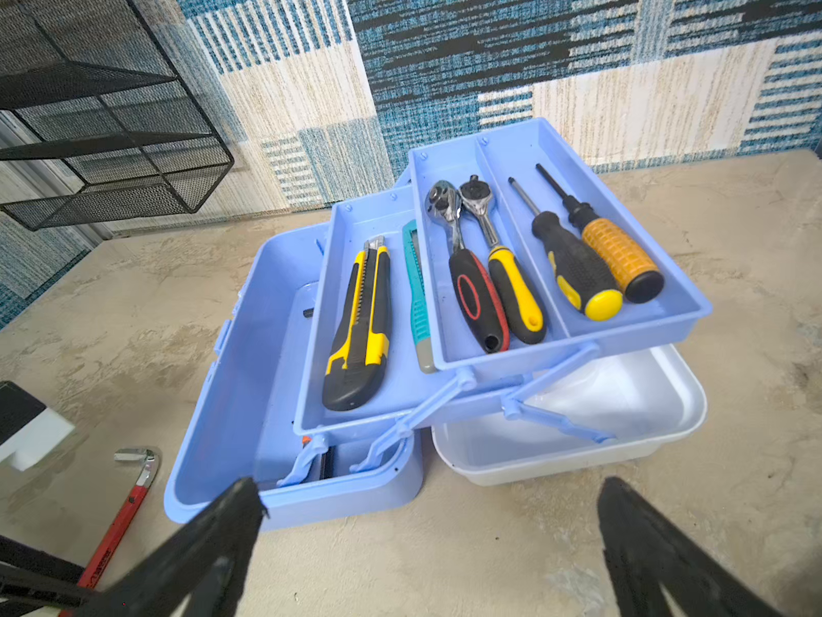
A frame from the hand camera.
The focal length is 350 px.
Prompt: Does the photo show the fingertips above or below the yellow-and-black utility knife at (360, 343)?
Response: Below

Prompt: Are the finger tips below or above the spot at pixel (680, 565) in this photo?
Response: Above

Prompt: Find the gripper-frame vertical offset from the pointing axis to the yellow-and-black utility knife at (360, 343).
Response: Down 3.5 cm

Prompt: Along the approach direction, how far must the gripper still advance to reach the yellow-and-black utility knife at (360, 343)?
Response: 12.9 cm

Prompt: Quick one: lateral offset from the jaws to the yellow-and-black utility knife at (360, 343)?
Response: Left 4.2 cm

